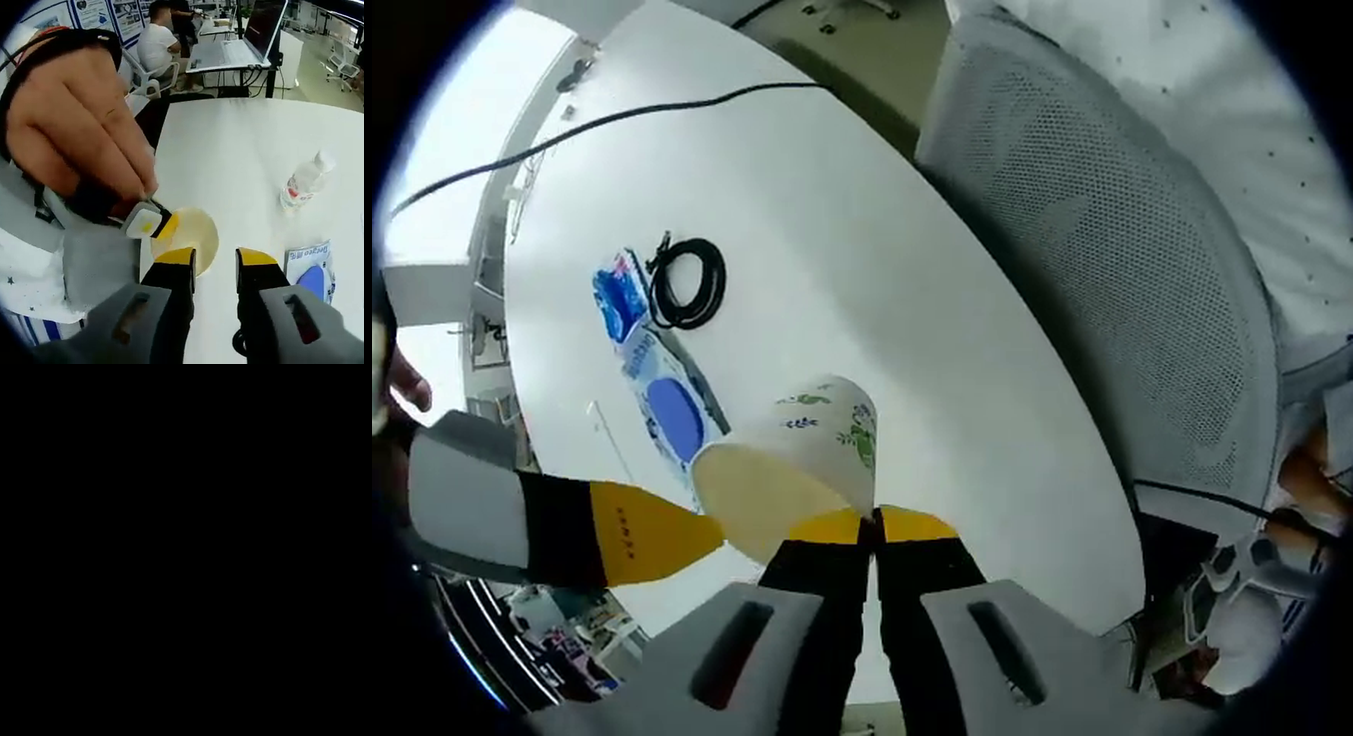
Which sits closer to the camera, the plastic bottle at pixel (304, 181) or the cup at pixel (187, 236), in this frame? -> the cup
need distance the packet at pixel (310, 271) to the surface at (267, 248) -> ~113 millimeters
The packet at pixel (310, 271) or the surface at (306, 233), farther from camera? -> the surface at (306, 233)
